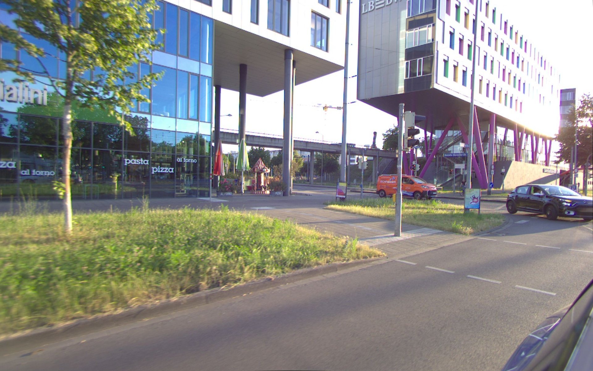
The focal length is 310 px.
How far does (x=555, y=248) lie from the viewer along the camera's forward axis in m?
6.95

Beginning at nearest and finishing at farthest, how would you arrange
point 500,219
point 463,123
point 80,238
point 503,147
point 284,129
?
1. point 80,238
2. point 500,219
3. point 284,129
4. point 463,123
5. point 503,147

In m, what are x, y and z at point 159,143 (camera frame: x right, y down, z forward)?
(-7.48, -2.10, 17.28)

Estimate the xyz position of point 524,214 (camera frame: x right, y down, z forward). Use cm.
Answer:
(1090, 145, 1440)

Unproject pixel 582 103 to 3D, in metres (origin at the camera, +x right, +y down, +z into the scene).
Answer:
(39.28, -10.24, 41.58)

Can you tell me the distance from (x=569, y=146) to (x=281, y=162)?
41.5 m

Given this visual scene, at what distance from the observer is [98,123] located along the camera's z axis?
15.6 metres

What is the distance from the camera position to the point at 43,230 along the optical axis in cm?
675

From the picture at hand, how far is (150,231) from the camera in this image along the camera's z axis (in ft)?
21.2

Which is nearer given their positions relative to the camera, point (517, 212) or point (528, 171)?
point (517, 212)

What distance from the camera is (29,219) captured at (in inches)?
295

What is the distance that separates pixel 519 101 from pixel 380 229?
6165 centimetres

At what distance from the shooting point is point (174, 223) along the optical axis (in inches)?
285

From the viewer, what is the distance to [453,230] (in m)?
8.93

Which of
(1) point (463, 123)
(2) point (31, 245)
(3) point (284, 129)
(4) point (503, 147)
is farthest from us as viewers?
(4) point (503, 147)

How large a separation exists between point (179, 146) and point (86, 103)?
16.1m

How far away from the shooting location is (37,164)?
13858 mm

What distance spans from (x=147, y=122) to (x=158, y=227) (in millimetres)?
11711

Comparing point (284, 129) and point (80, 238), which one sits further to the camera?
point (284, 129)

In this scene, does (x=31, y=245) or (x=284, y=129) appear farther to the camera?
(x=284, y=129)

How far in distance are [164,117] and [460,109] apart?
151ft

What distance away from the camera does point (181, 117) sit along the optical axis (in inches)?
702

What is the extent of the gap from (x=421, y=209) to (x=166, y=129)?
14.0 metres
